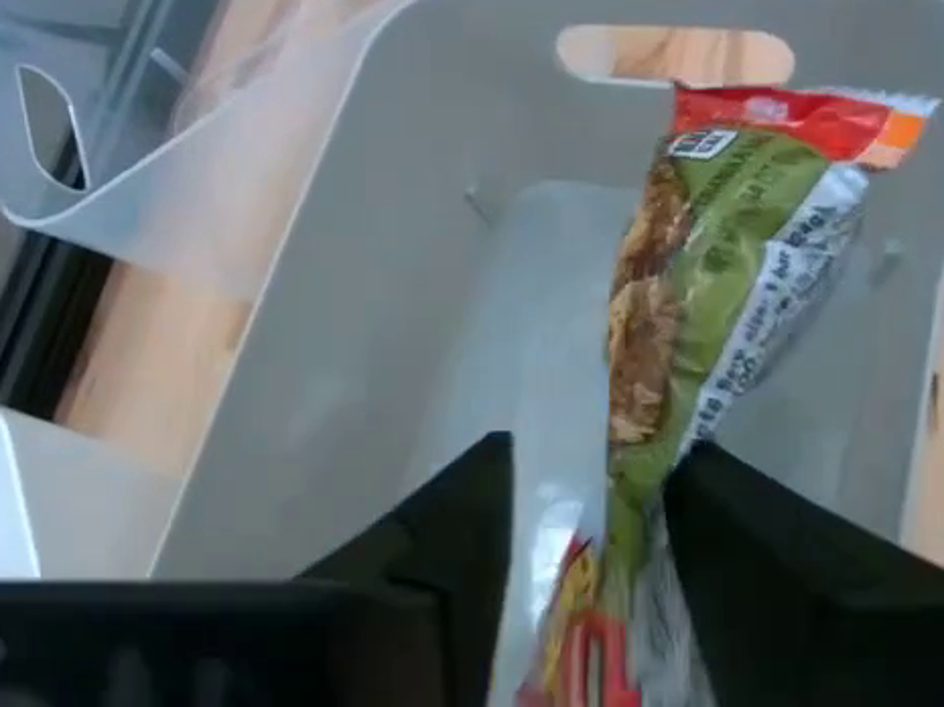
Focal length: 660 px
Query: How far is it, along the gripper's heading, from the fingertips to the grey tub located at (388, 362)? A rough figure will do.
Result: 8 cm
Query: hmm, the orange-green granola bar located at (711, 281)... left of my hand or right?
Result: right
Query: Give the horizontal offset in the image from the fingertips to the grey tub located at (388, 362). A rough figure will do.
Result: left 5 cm
